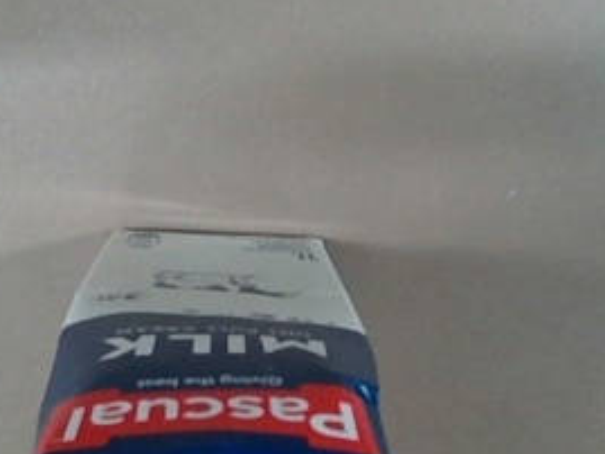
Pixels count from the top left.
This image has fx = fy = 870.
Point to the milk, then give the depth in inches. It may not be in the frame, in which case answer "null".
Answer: <210, 410>, 6 in
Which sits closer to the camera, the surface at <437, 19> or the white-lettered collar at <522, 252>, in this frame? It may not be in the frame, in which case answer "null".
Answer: null
